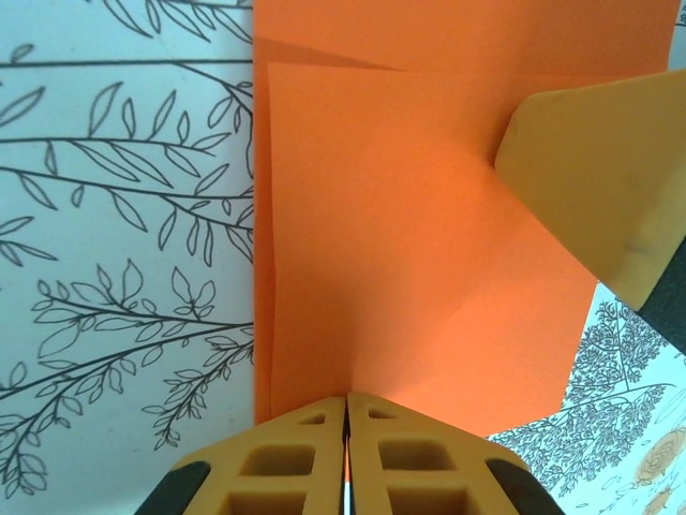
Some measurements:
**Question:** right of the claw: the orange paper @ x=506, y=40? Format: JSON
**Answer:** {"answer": true}

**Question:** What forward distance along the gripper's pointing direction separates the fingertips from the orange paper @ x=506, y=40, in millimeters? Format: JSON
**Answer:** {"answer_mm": 20}

